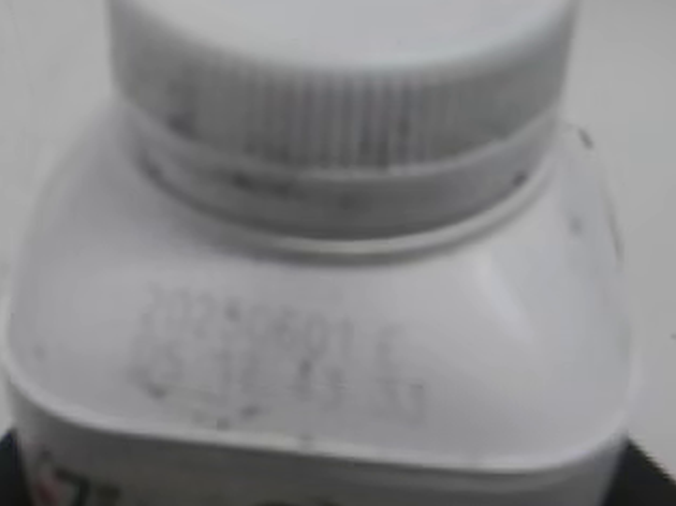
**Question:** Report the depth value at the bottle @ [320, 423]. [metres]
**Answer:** 0.078m or so.

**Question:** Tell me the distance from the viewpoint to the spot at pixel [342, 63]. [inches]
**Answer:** It's 2.8in away.

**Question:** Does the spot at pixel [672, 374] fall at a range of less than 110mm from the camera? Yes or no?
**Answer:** No

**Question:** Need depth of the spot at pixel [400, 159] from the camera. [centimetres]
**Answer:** The depth is 7.4cm.

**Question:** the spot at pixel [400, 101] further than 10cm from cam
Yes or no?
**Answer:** No

